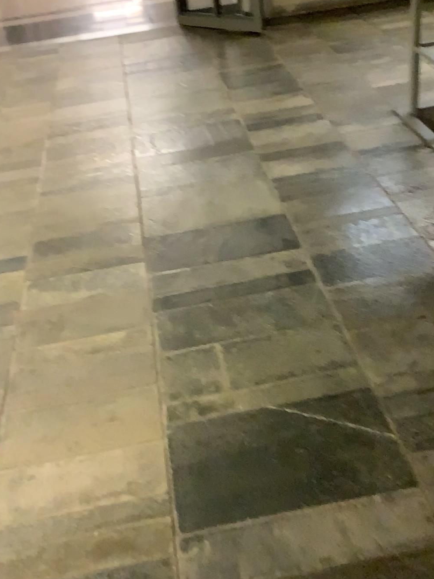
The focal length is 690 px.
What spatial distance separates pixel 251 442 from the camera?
1819 millimetres

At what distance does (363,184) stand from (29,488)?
1.85m

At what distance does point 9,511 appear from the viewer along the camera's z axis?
173 cm

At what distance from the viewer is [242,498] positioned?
5.50 ft

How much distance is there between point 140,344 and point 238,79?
2577 millimetres

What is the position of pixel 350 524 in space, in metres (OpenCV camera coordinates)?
(0.30, 0.53, 1.57)

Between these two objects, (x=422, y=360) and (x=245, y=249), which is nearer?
(x=422, y=360)

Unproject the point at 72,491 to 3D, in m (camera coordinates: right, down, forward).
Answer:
(-0.36, 0.51, 1.76)

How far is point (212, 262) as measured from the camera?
256 cm

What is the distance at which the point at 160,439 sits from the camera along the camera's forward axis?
1868 millimetres

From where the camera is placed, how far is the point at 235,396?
1.97 meters

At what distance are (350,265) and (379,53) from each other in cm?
252

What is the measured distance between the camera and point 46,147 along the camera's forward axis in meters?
3.68

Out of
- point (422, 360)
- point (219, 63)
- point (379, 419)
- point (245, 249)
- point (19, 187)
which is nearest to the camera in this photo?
point (379, 419)

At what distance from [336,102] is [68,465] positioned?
105 inches

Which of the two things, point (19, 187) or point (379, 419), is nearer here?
point (379, 419)

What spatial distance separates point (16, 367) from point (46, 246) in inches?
29.6

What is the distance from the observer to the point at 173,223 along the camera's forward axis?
112 inches

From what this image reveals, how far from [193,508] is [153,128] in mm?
2501

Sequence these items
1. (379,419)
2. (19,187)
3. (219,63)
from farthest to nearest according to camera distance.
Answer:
(219,63)
(19,187)
(379,419)

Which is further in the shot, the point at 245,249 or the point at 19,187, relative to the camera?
the point at 19,187

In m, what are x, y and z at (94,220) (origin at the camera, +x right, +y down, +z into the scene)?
(-0.52, -0.29, 2.94)

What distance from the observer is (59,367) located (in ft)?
7.10
